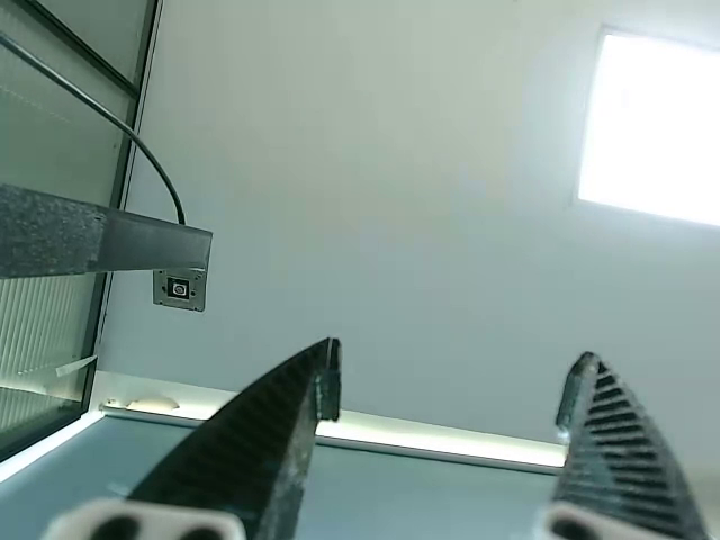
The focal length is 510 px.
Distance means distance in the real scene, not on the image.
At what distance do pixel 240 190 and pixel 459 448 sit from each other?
1.521 m

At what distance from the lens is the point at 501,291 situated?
230.3 centimetres

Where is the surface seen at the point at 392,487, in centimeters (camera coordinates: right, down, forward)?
(7.6, 85.5, 200.7)

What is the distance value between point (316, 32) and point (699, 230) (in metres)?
1.983

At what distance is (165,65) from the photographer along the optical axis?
7.319ft

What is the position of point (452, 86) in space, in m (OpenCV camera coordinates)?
(0.362, -0.837, 2.306)

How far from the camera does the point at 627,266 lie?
92.48 inches

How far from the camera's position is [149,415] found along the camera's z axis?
7.304 ft

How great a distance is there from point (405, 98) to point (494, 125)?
42.3 centimetres

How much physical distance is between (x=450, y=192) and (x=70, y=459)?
1.832m

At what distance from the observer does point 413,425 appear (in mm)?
2322

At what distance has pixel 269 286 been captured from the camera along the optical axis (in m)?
2.233

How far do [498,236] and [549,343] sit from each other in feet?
1.768

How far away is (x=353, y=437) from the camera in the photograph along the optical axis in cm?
230.6

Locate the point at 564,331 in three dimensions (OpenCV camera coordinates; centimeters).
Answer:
(87.3, 27.6, 232.2)

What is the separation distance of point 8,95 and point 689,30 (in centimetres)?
282.0

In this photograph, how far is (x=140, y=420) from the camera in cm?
221.7

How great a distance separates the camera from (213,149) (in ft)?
7.320
